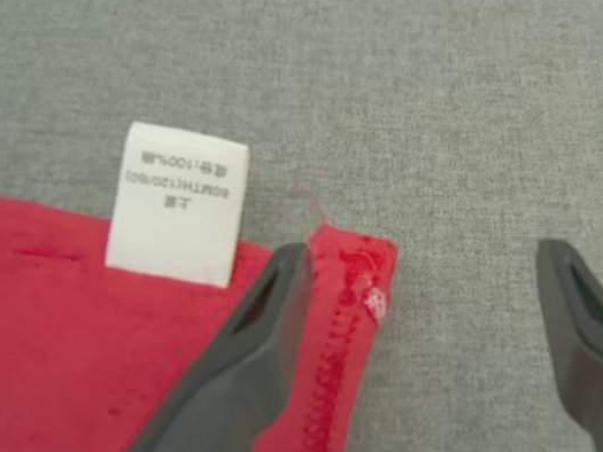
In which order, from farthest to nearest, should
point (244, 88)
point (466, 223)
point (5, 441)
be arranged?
1. point (244, 88)
2. point (466, 223)
3. point (5, 441)

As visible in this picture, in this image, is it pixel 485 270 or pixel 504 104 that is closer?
pixel 485 270

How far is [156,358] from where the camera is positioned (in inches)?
5.04

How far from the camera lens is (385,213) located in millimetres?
147

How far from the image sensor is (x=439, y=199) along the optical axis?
14.9 centimetres

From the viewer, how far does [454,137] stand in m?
0.158

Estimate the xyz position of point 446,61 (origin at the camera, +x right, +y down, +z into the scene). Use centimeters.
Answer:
(4.5, -5.2, 17.2)

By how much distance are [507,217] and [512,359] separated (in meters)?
0.039

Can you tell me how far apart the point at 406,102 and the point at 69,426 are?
116mm

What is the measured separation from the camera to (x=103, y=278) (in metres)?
0.135

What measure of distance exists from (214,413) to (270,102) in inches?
4.20

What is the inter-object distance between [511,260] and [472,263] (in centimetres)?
1.1

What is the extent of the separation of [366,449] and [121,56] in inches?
5.06

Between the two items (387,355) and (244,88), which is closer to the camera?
(387,355)

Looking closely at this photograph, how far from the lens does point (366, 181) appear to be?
0.498 feet

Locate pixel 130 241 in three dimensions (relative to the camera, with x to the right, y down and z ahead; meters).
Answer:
(-0.037, 0.003, 0.133)

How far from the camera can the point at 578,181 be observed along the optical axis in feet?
0.494

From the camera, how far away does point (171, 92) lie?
0.167 metres

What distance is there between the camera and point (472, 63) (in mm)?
172

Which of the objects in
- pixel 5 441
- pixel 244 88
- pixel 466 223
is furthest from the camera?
pixel 244 88

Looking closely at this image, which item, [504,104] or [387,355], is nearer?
[387,355]

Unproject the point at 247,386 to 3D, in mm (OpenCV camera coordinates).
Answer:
(-7, 23, 83)

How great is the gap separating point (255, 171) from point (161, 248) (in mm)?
34
